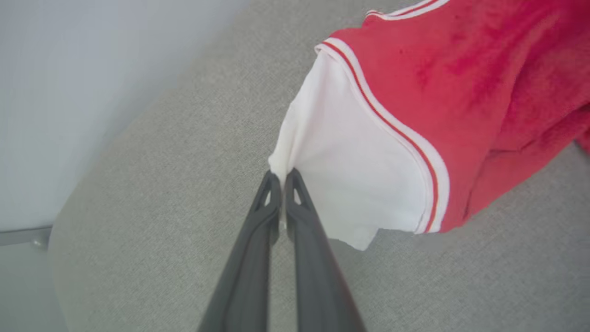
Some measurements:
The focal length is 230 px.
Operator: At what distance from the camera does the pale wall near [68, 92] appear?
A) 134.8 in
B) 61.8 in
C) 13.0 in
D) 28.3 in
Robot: C
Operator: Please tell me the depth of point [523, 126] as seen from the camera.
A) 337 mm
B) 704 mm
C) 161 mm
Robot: C
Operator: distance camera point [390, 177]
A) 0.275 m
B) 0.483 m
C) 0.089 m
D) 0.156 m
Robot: D
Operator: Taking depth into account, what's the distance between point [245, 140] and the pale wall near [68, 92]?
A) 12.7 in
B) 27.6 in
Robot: A
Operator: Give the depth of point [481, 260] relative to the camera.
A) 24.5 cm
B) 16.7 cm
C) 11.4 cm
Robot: B
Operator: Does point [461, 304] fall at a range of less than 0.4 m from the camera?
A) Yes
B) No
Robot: A
